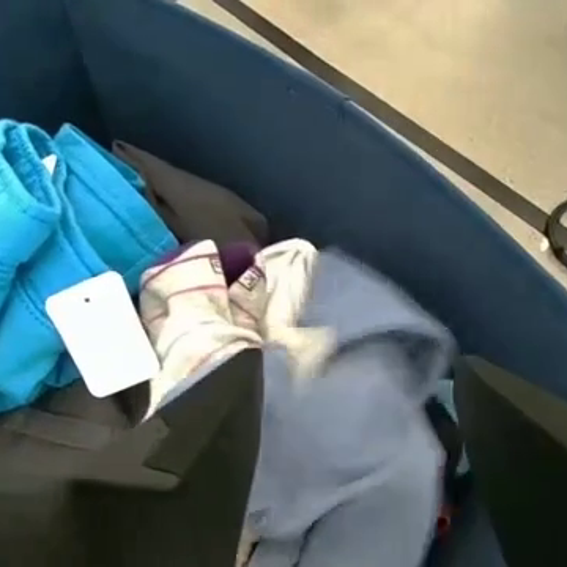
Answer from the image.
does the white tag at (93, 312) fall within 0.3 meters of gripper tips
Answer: yes
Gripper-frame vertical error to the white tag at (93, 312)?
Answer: down 0.031 meters
